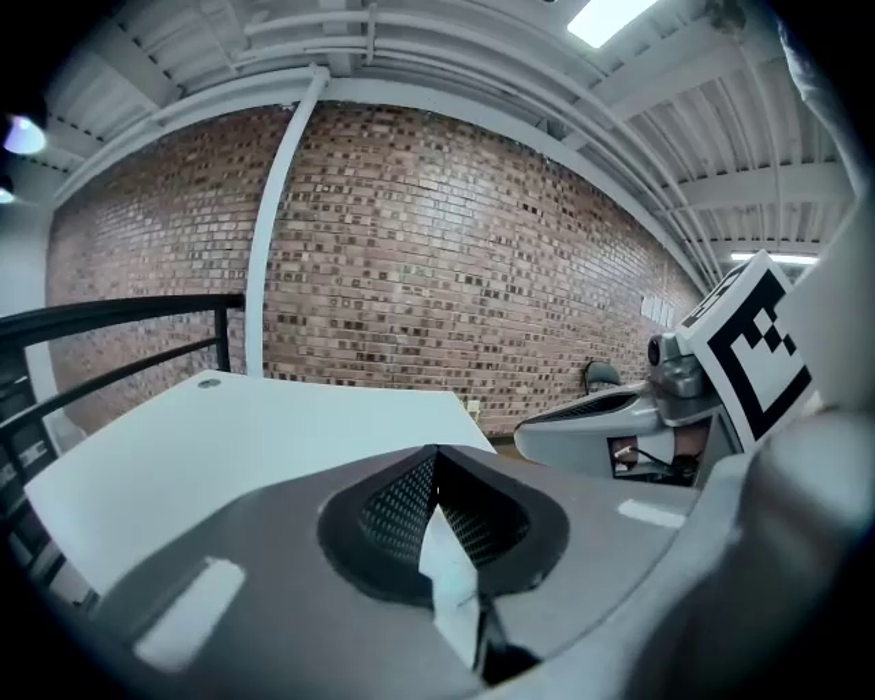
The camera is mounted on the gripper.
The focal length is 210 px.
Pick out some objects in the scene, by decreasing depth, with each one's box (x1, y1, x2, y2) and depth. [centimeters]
1. gray office chair: [582, 361, 622, 395], 152.5 cm
2. white pipe: [245, 64, 329, 377], 78.7 cm

